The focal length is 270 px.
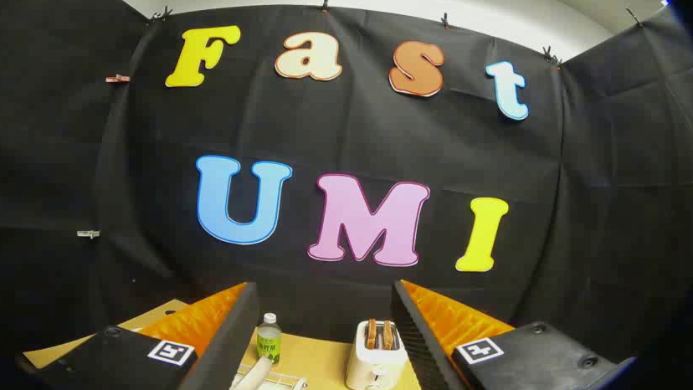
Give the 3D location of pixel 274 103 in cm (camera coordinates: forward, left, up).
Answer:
(81.9, 23.3, 33.8)

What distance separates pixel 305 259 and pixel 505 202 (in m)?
0.720

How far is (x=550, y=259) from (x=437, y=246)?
1.844 ft

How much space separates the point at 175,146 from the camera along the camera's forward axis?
0.801 metres

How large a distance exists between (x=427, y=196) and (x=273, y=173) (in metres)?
0.484

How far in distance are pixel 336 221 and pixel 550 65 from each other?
1281 millimetres

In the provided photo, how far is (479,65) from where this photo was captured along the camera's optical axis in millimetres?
864

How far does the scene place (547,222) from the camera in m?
0.883

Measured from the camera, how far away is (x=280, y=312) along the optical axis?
2.672 feet

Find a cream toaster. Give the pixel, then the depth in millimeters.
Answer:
(376,357), 506 millimeters

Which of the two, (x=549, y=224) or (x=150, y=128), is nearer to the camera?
(x=150, y=128)

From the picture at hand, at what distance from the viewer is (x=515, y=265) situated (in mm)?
873

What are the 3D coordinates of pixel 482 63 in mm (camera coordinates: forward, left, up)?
(865, -549, 578)

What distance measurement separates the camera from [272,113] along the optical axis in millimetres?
819

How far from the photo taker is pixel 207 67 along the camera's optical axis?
0.808m

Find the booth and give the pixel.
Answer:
(38,138)

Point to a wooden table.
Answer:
[323, 381]

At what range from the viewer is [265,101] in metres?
0.817

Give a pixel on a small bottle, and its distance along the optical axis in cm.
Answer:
(269, 339), 54.7 cm
